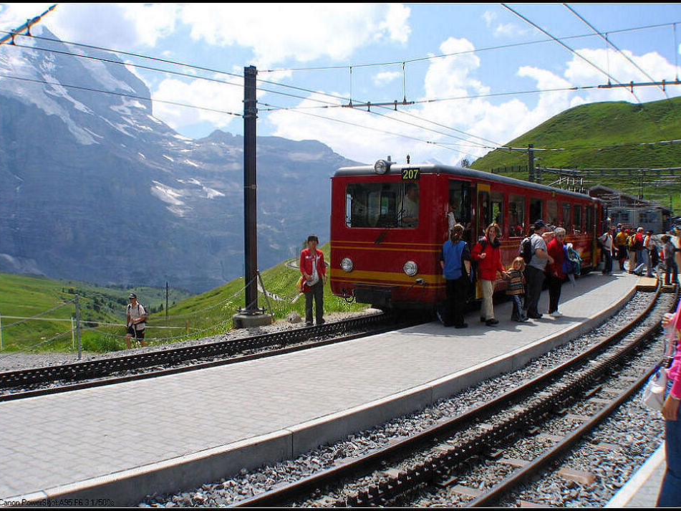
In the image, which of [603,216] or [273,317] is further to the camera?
[603,216]

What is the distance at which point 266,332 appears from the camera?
12549 mm

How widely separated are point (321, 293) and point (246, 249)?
298cm

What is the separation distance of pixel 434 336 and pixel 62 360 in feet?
21.1

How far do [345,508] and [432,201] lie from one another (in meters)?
8.02

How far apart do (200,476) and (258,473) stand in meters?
0.50

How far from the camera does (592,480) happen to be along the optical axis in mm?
5186

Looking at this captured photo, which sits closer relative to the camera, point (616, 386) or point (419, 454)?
point (419, 454)

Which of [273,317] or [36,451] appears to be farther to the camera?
[273,317]

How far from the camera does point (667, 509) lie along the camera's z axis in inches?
144

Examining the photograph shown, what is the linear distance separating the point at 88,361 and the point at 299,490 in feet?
17.7

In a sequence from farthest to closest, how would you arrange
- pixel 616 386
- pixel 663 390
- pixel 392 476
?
pixel 616 386 > pixel 392 476 > pixel 663 390

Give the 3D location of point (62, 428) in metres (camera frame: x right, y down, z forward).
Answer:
(-2.57, 1.61, 5.74)

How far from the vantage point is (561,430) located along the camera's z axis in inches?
259

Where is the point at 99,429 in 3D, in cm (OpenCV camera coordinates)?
(-222, 160, 570)

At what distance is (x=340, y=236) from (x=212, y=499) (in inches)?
346

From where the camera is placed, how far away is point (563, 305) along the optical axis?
1527 cm

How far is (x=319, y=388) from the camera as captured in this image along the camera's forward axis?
7228mm

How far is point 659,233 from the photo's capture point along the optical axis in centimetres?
5622

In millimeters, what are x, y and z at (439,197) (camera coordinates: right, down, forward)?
(1893, -1111, 11824)

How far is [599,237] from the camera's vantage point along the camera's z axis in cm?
2479

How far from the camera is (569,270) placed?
13.5 metres

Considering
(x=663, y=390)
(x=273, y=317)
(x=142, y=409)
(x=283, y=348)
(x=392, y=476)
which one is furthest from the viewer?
(x=273, y=317)
